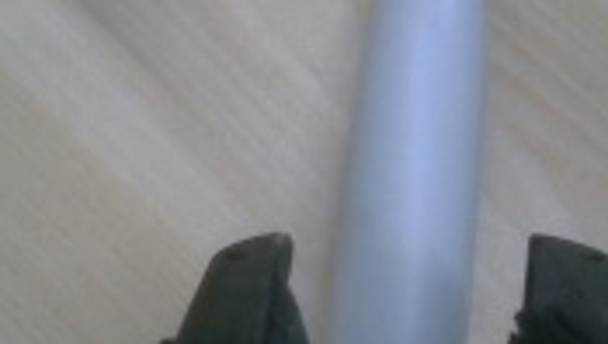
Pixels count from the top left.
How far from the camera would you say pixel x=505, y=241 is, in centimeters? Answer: 15.1
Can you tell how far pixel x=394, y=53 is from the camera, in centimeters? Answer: 14.7
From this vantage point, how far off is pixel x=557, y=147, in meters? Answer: 0.156
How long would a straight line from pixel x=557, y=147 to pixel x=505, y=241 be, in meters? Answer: 0.023
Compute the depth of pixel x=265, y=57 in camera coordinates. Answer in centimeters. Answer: 16.3
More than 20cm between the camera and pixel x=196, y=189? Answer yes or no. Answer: no
